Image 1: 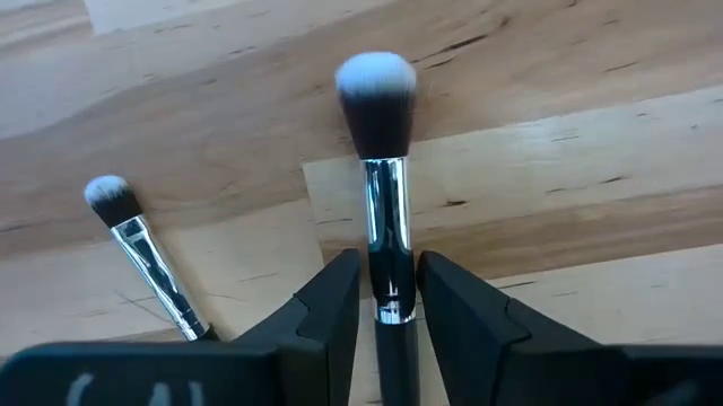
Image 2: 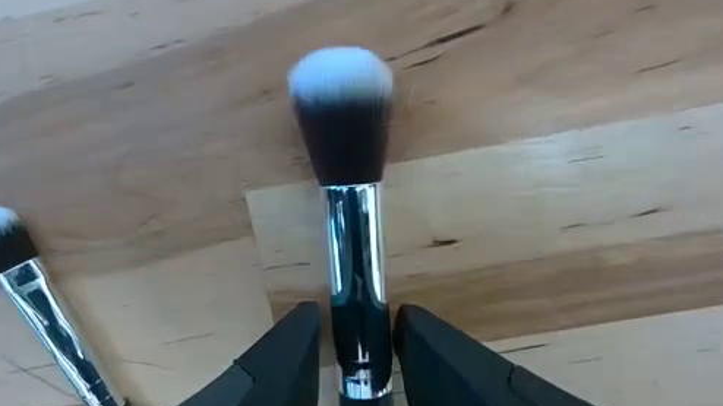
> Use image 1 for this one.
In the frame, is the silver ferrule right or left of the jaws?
left
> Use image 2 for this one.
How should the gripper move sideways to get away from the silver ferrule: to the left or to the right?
right
